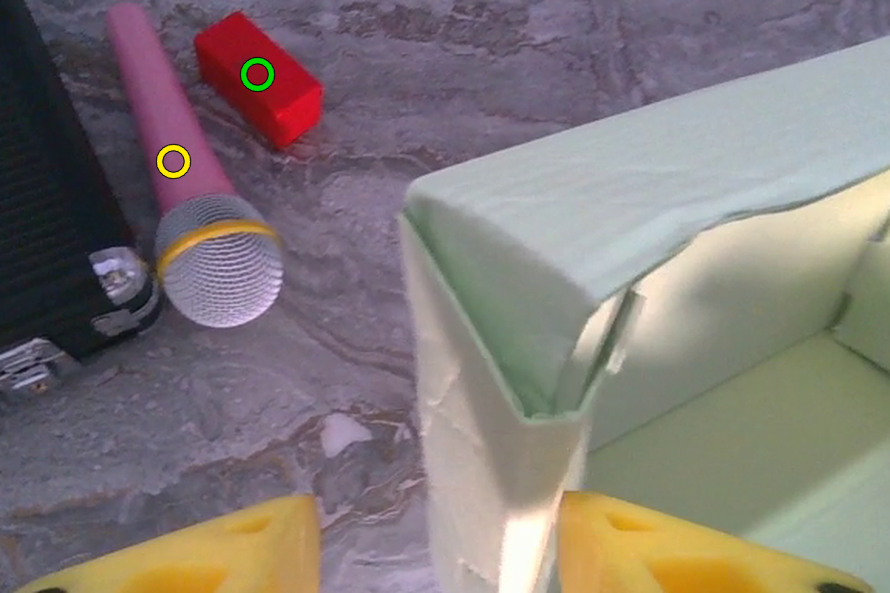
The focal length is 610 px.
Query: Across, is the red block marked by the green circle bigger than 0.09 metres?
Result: no
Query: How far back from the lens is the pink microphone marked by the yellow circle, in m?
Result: 0.263 metres
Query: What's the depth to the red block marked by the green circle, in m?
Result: 0.291 metres
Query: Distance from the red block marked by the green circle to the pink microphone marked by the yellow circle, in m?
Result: 0.063 metres
